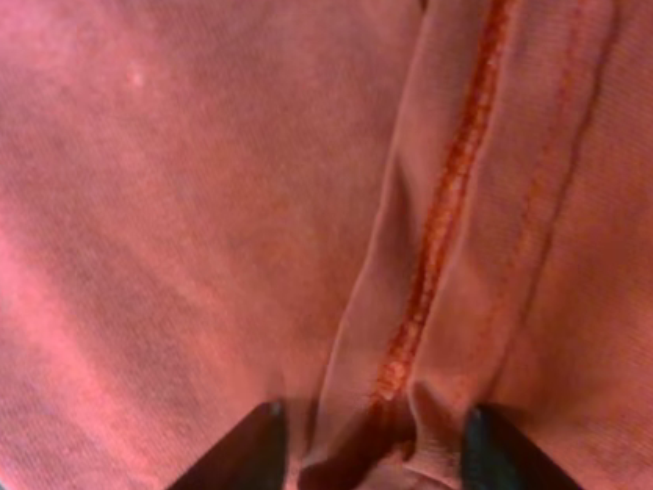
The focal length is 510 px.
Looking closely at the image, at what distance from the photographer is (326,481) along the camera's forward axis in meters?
0.10

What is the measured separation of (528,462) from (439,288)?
0.102 ft

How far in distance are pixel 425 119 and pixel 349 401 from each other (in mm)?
53

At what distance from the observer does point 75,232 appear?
0.09m

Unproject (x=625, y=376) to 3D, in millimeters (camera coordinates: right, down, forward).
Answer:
(54, 24, 87)

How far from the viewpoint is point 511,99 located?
0.08 m

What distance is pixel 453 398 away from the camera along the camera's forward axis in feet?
0.30

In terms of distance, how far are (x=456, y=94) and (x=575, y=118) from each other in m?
0.02

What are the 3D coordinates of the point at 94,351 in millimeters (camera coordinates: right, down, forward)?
(-43, 20, 99)

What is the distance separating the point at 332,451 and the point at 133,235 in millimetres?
54

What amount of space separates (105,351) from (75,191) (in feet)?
0.10

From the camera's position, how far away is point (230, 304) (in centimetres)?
9.4

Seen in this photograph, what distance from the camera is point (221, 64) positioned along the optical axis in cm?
8.4

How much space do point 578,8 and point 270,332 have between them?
7.4cm

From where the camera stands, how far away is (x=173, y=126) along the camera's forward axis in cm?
8.7

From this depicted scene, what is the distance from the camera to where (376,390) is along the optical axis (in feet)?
0.31

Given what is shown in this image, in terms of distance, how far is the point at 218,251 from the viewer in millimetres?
92

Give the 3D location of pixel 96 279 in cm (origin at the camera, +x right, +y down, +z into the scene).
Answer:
(-4.1, 0.6, 9.6)
